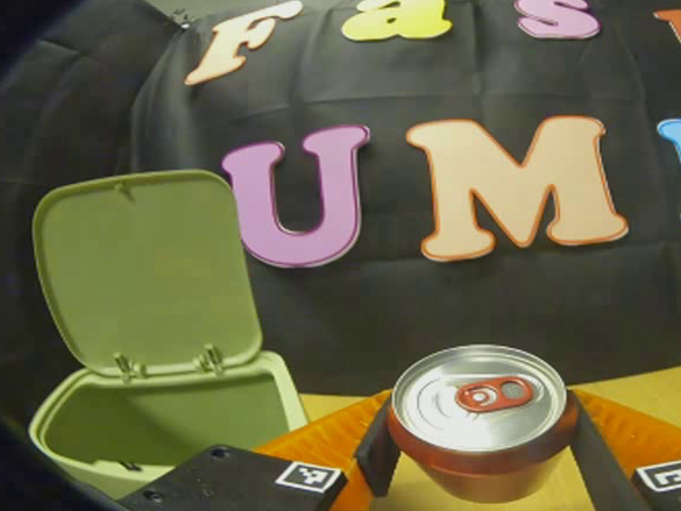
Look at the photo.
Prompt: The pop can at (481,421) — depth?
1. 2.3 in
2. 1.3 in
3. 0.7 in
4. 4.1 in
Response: 4

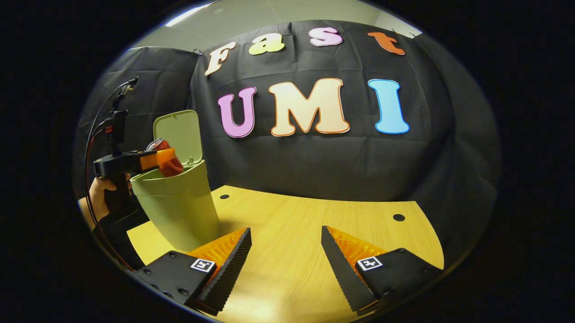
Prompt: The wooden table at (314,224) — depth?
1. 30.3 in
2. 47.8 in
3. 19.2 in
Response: 3

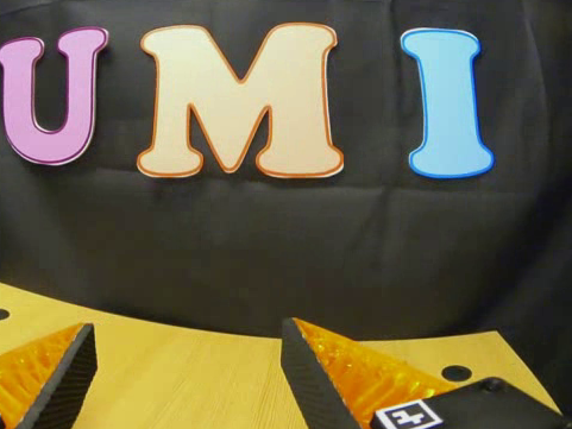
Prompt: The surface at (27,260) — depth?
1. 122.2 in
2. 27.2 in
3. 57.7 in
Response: 2

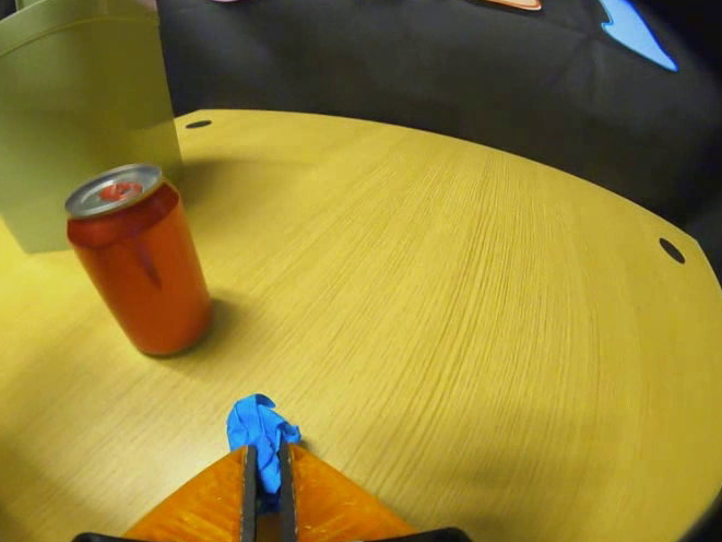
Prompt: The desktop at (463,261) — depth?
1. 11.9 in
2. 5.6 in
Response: 1

